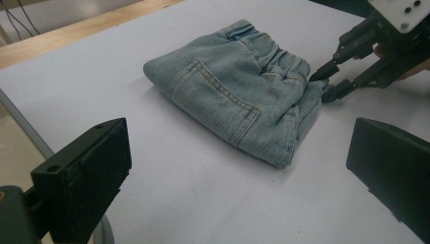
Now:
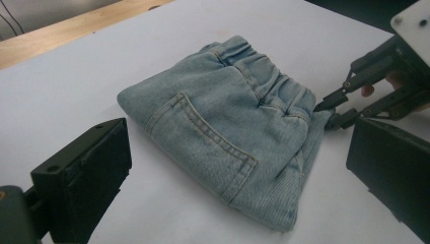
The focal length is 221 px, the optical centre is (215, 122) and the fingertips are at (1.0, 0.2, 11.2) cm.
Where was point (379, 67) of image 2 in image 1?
[364, 39]
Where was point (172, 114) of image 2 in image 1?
[190, 75]
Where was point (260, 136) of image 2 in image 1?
[263, 95]
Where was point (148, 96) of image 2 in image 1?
[169, 63]
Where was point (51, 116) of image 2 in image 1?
[86, 87]
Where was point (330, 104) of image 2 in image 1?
[322, 73]
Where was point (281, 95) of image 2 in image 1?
[280, 64]
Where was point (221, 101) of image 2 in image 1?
[230, 65]
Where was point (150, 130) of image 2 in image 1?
[171, 90]
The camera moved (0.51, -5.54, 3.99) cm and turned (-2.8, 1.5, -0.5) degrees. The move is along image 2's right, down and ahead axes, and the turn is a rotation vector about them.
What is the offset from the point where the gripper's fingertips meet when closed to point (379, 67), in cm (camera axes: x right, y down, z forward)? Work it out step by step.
Match in image 1: (364, 39)
Lens distortion: small
Without the rotation = (364, 39) rotated by (2.8, -1.5, 0.5) degrees = (359, 29)
Shift in y = 29 - 67 = -38 px
Pixels from centre = 29 - 122 = -93 px
Depth = (focal length * move down - pixels from centre * move ahead) / shift = (221 * (-5.54) - (-93) * 3.99) / (-38) = (-1224.34 - (-371.07)) / (-38) = -853.27 / (-38) = 22.5 cm
Right of the camera ~ 17.0 cm
Down from the camera ~ -5.7 cm
Offset = (right, down, depth) - fingertips = (17.0, -5.7, 22.5) - (1.0, 0.2, 11.2) = (16.0, -5.9, 11.3) cm
Between the fingers? no
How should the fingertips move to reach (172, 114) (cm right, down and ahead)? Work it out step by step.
Match in image 1: (190, 75)
Lens distortion: small
Without the rotation = (190, 75) rotated by (2.8, -1.5, 0.5) degrees = (184, 63)
Shift in y = 63 - 114 = -51 px
Pixels from centre = 63 - 122 = -59 px
Depth = (focal length * move down - pixels from centre * move ahead) / shift = (221 * (-5.54) - (-59) * 3.99) / (-51) = (-1224.34 - (-235.41)) / (-51) = -988.93 / (-51) = 19.4 cm
Right of the camera = (x - centre x) * depth / focal length = (172 - 215) * 19.4 / 221 = -3.8 cm
Down from the camera = (y - centre y) * depth / focal length = (114 - 122) * 19.4 / 221 = -0.7 cm
Offset = (right, down, depth) - fingertips = (-3.8, -0.7, 19.4) - (1.0, 0.2, 11.2) = (-4.8, -0.9, 8.2) cm
Between the fingers? no
